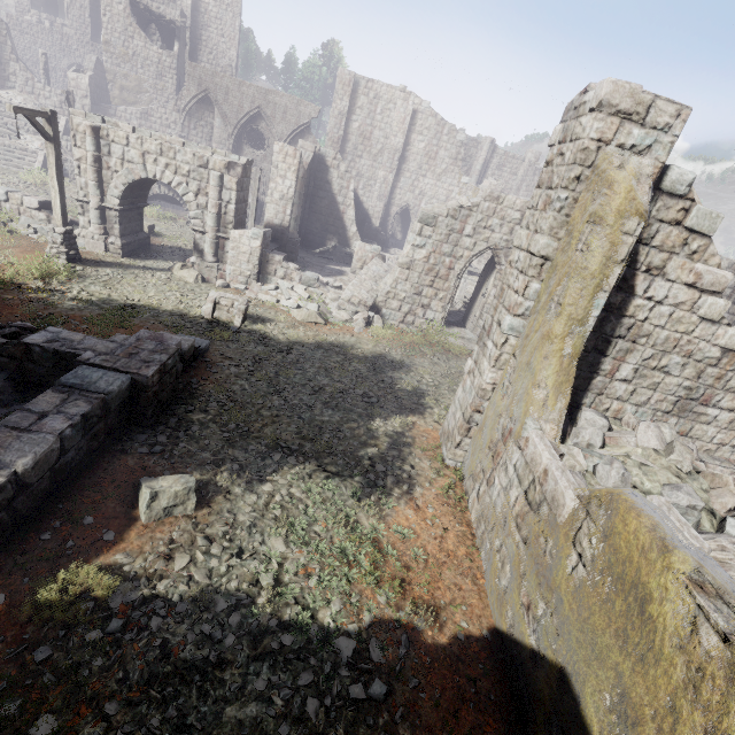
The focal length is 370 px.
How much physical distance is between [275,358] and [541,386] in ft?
24.5

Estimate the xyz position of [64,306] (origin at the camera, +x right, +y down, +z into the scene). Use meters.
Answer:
(-8.92, -1.81, 10.83)

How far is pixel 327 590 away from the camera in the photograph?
504 centimetres

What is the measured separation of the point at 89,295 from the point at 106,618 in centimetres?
1098

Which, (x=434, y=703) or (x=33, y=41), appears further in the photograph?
(x=33, y=41)

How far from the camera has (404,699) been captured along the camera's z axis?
164 inches

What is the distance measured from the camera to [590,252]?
213 inches

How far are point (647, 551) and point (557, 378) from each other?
10.3ft

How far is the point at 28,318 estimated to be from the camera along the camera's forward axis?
374 inches

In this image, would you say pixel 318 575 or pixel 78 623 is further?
pixel 318 575

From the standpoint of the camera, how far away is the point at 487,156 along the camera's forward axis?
3875cm

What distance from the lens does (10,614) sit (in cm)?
380

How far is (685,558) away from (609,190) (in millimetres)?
4809

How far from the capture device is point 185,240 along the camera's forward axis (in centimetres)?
2058

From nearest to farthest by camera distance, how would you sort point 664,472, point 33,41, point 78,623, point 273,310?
point 78,623
point 664,472
point 273,310
point 33,41

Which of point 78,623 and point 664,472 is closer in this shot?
point 78,623

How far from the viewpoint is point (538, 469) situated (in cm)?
515

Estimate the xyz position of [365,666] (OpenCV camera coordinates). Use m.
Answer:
(-0.02, 3.49, 4.29)

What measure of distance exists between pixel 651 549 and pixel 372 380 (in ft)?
27.9

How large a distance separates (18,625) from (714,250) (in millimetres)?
11169

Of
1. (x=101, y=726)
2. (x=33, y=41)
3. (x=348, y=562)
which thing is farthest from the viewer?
(x=33, y=41)

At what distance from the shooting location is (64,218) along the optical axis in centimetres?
1303

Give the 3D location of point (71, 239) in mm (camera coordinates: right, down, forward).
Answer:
(-10794, -4674, 13414)
